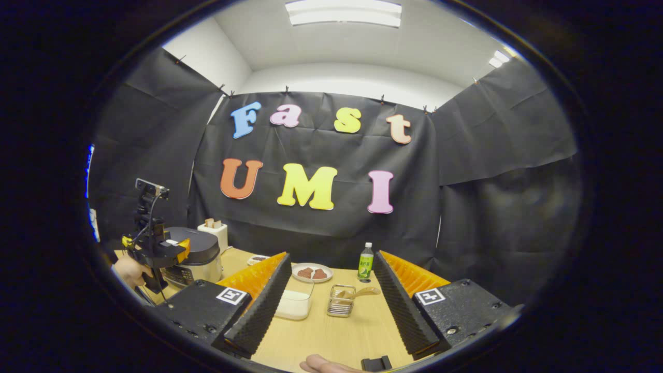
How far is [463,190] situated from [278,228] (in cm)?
116.4

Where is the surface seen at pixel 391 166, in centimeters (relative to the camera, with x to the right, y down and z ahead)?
(38.7, -17.7, 104.0)

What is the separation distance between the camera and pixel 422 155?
1.05 meters

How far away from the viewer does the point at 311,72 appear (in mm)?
1627

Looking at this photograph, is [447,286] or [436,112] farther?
[436,112]

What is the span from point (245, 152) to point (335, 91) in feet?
2.94

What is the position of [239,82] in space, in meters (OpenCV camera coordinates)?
(-1.281, -1.671, 1.553)

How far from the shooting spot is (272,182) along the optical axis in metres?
1.01

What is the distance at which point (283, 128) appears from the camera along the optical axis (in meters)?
1.07

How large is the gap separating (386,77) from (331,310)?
2.43 metres

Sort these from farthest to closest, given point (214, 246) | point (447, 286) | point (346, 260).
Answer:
point (346, 260) → point (214, 246) → point (447, 286)

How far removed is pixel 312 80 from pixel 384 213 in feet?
6.03

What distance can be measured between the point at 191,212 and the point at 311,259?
3.094 ft

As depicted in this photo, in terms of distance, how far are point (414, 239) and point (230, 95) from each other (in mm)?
1998

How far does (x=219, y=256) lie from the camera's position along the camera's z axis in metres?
0.42

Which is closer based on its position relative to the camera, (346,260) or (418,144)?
(346,260)

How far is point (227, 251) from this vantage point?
2.456 feet

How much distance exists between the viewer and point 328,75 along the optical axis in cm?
160.4

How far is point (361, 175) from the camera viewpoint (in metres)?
1.04

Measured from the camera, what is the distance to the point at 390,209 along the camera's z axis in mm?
975

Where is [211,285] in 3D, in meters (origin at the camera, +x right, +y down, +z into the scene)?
(-0.071, 0.064, 0.062)

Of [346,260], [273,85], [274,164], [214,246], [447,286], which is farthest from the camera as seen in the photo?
[273,85]
